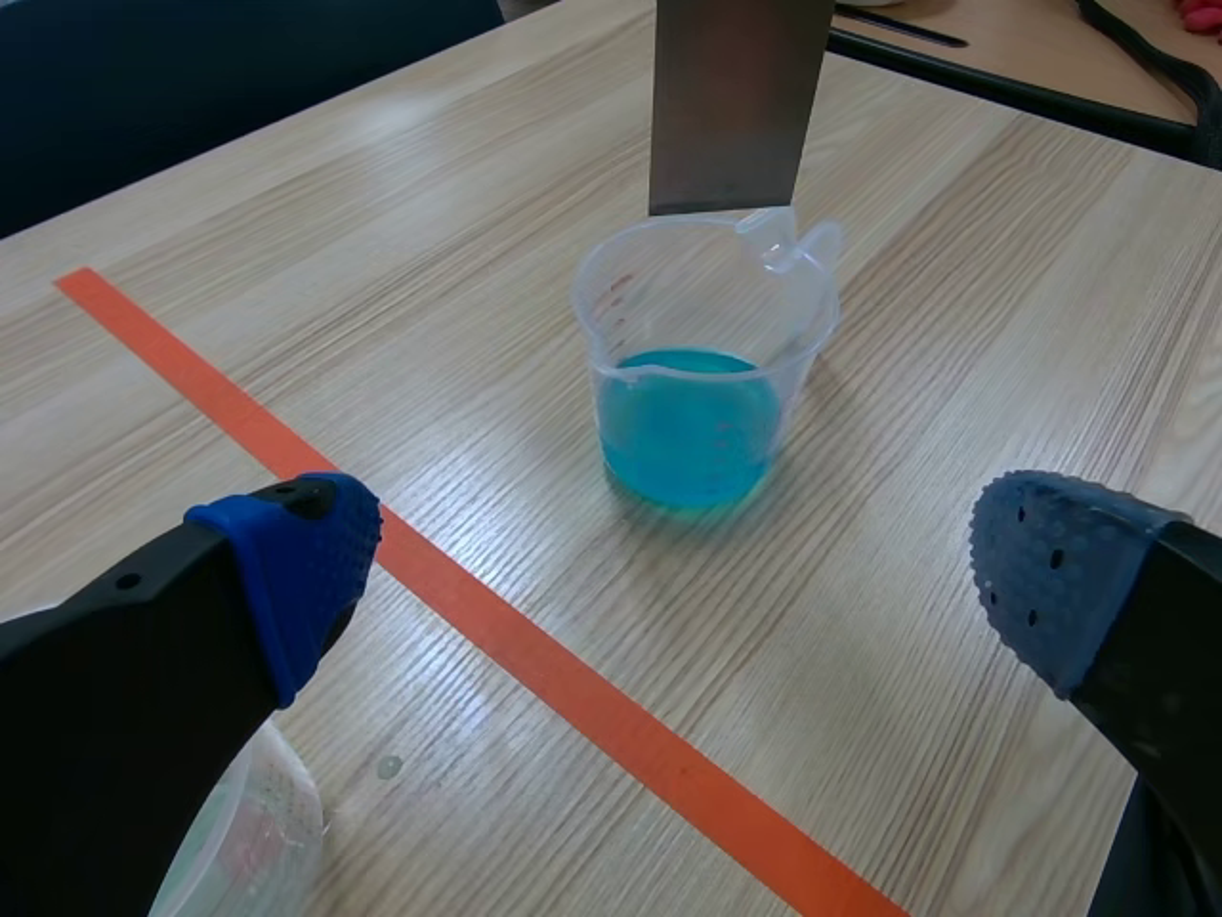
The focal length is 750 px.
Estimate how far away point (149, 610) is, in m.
0.073
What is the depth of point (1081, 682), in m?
0.088
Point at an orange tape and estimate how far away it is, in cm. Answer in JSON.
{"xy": [722, 810], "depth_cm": 23.6}
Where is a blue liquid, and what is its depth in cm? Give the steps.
Pixel: (684, 440)
Endpoints: (600, 428), (778, 428)
Size in the image = 778 - 600 = 178 px
True size: about 6.8 cm
Distance from the camera = focal length * true size / size in the image = 750 * 6.8 / 178 = 28.7 cm
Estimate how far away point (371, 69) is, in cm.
58.0
